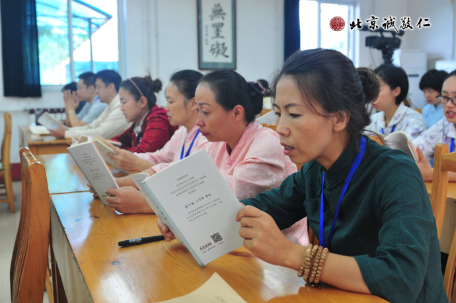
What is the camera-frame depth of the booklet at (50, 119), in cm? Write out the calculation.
Edges: (39, 115), (58, 127)
Actual size across the line of sight: about 16.5 cm
Size in the image = sqrt((58 - 39)^2 + (127 - 115)^2) = 22 px
Focal length: about 490 px
Distance = focal length * actual size / size in the image = 490 * 16.5 / 22 = 367.5 cm
